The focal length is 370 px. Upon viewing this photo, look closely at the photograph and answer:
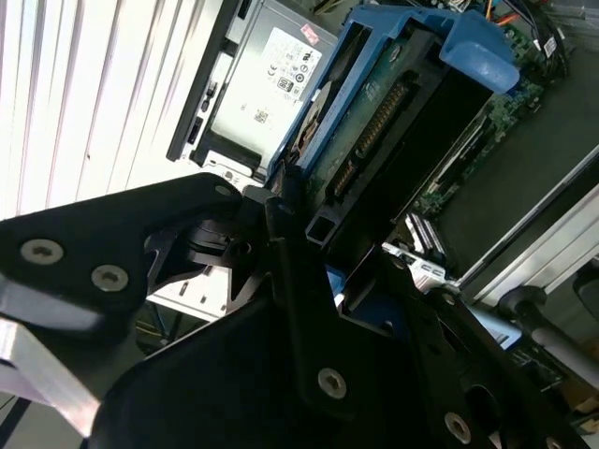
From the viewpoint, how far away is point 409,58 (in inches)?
4.15

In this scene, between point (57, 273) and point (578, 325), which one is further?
point (578, 325)

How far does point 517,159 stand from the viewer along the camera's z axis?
1.392 ft

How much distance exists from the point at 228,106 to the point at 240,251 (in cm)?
23.5

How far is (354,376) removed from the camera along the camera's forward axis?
0.224 ft

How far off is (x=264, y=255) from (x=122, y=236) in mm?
37

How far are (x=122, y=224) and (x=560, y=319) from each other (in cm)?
229.7

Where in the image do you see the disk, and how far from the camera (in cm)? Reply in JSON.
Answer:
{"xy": [393, 112], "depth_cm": 10.6}

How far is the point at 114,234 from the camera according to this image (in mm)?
77

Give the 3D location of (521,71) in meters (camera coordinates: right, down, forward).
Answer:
(0.261, -0.176, 0.428)

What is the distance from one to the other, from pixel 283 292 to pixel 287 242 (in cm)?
1.8

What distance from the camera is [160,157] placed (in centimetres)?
51.9

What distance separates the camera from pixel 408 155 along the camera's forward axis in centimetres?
10.8

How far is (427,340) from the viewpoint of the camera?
88 millimetres

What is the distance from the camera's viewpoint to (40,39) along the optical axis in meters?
0.437

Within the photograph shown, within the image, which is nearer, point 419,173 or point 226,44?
point 419,173

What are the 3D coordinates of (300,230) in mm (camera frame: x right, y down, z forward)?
(1, 2, 107)

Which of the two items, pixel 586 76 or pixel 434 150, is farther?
pixel 586 76
